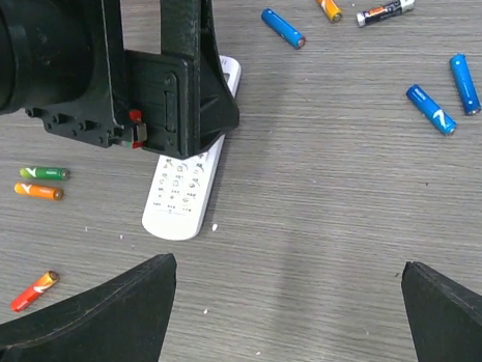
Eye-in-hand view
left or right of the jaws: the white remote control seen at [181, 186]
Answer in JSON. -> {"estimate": "left"}
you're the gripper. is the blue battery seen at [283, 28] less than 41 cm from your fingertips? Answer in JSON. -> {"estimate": true}
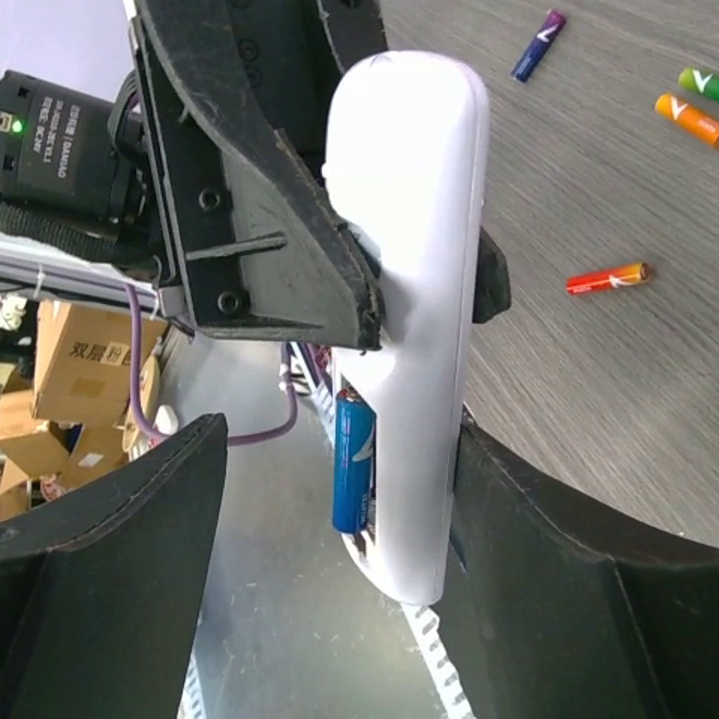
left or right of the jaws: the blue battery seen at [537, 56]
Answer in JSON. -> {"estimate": "right"}
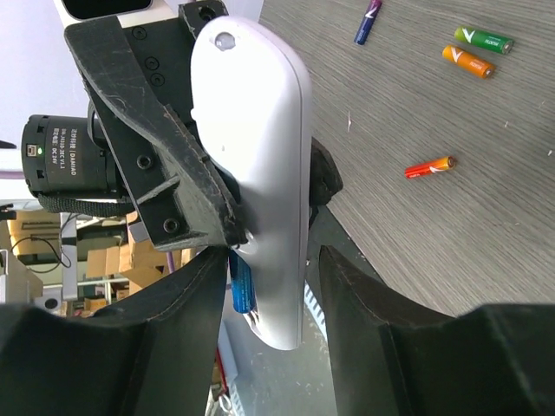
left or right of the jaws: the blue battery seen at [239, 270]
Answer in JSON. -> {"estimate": "left"}
